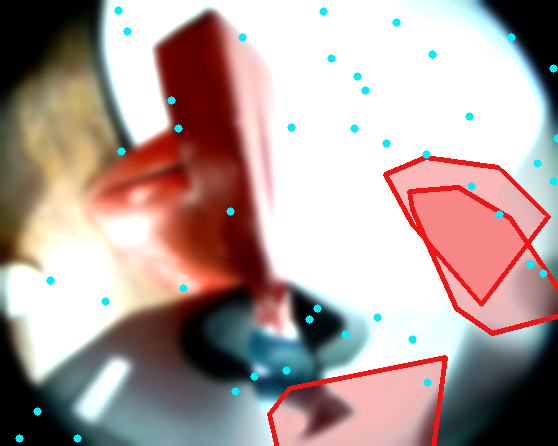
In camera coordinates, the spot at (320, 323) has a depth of 0.067 metres.
